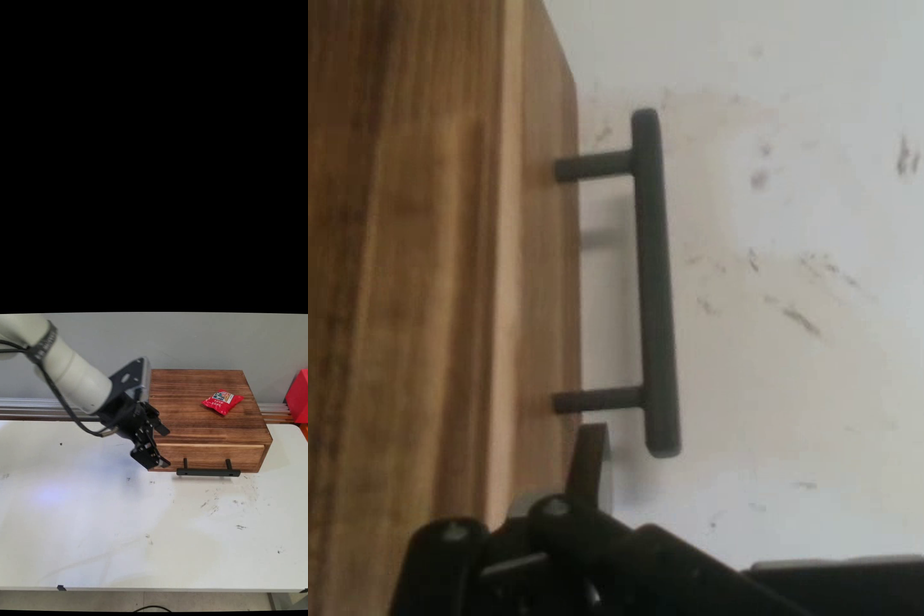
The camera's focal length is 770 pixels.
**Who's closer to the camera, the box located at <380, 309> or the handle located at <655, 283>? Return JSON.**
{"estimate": "box"}

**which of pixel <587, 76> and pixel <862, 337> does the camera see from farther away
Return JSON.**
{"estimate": "pixel <587, 76>"}

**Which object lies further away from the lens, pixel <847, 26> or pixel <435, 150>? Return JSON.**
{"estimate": "pixel <847, 26>"}

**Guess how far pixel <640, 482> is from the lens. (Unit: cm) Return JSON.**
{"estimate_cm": 39.2}

